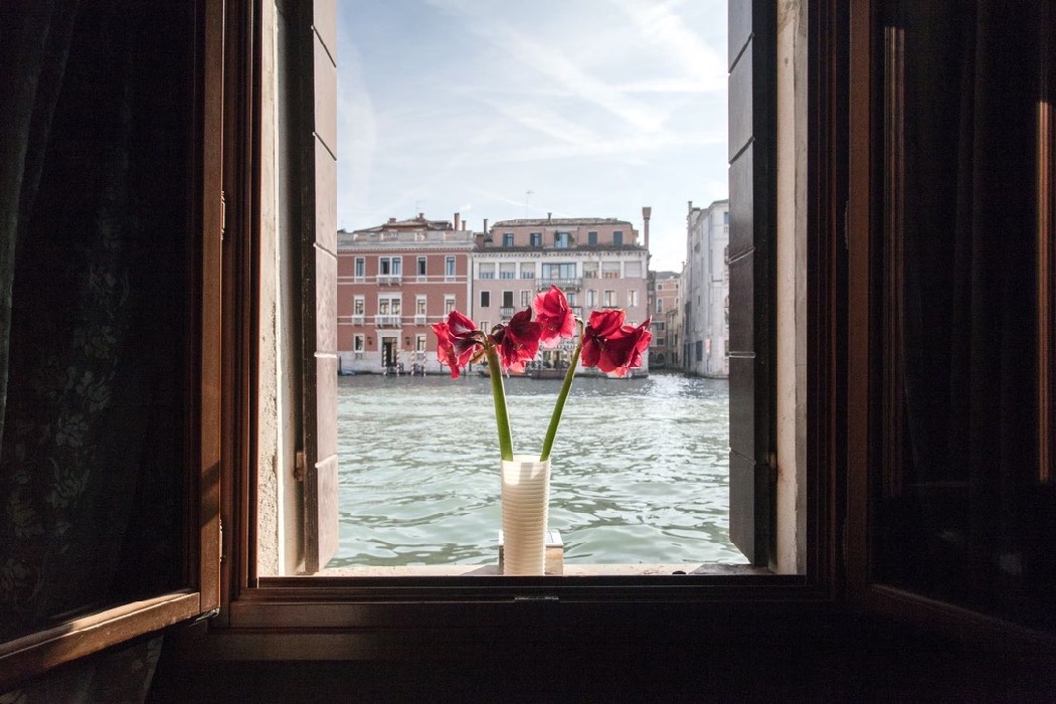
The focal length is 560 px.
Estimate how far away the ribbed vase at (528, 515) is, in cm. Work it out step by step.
Endpoints: (525, 455), (525, 575)
True size ≈ 20.1 cm
Size in the image = 575 - 455 = 120 px
Distance = focal length * true size / size in the image = 560 * 20.1 / 120 = 93.8 cm
